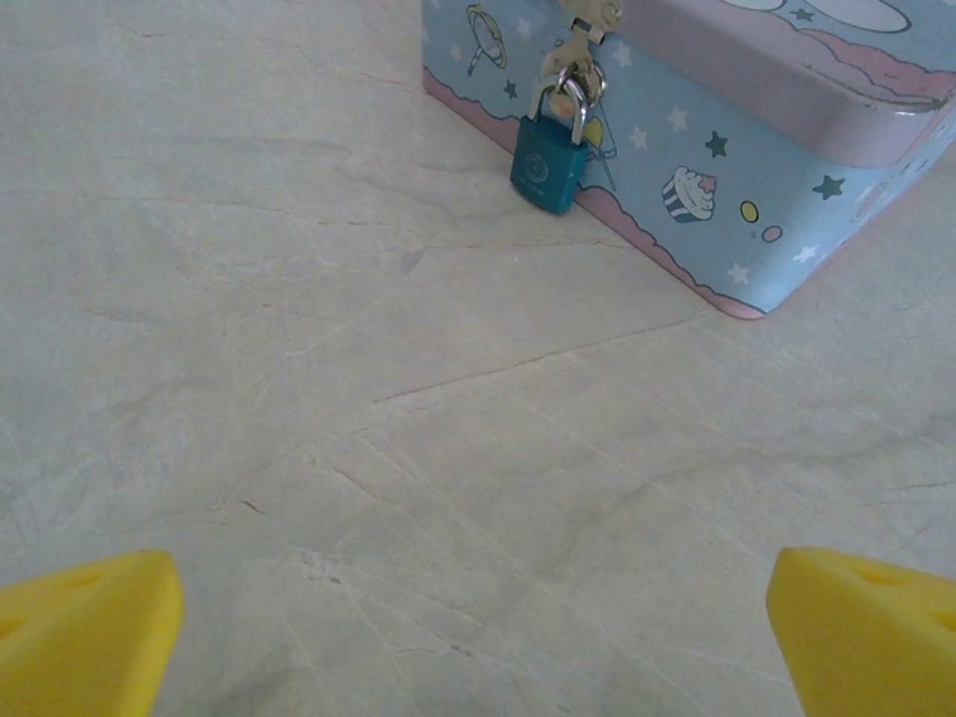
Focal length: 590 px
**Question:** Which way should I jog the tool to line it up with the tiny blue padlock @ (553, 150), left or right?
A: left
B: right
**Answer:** B: right

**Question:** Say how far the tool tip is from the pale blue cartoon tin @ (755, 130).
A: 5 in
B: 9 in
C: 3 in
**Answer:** A: 5 in

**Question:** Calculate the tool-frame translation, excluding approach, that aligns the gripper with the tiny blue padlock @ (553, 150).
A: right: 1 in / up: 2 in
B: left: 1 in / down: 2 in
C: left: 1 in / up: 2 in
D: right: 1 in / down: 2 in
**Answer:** A: right: 1 in / up: 2 in

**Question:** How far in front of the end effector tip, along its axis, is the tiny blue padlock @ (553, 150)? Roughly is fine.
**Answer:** 5 in.

